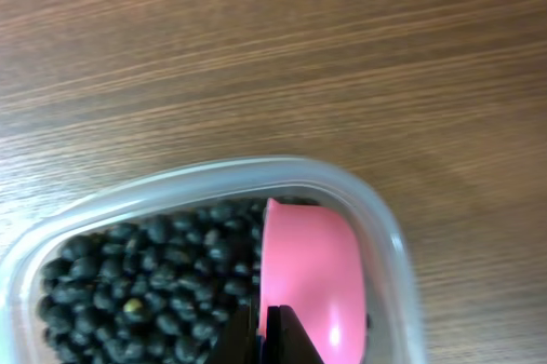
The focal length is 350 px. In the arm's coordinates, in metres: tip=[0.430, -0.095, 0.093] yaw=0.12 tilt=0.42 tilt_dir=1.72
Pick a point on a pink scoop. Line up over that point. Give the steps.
Pink scoop: pixel (310, 280)
Spot straight below the gripper: (268, 252)
Offset right in the image ≈ 0.016 m
Offset up in the image ≈ 0.005 m, ignoring height (the point only appears below the landing spot because of the viewpoint)
Image right, in the arm's axes = (cos(yaw), sin(yaw)) = (cos(0.12), sin(0.12)) = (0.993, 0.120)
Image up, in the arm's axes = (-sin(yaw), cos(yaw)) = (-0.120, 0.993)
Move = offset right × image right + offset up × image up = 0.016 × (0.993, 0.120) + 0.005 × (-0.120, 0.993) = (0.015, 0.007) m
Goal = tip + move = (0.430, -0.095) + (0.015, 0.007) = (0.445, -0.088) m
Distance to move = √(0.015² + 0.007²) = 0.017 m
Lined up before moving (within 0.02 m)? 0.017 < 0.02, so yes
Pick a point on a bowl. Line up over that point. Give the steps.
Bowl: pixel (188, 187)
Spot straight below the gripper: (268, 252)
Offset right in the image ≈ -0.046 m
Offset up in the image ≈ 0.037 m
Image right, in the arm's axes = (cos(yaw), sin(yaw)) = (cos(0.12), sin(0.12)) = (0.993, 0.120)
Image up, in the arm's axes = (-sin(yaw), cos(yaw)) = (-0.120, 0.993)
Move = offset right × image right + offset up × image up = -0.046 × (0.993, 0.120) + 0.037 × (-0.120, 0.993) = (-0.050, 0.031) m
Goal = tip + move = (0.430, -0.095) + (-0.050, 0.031) = (0.380, -0.064) m
Distance to move = √((-0.050)² + 0.031²) = 0.059 m
Lined up before moving (within 0.02 m)? 0.059 ≥ 0.02, so no
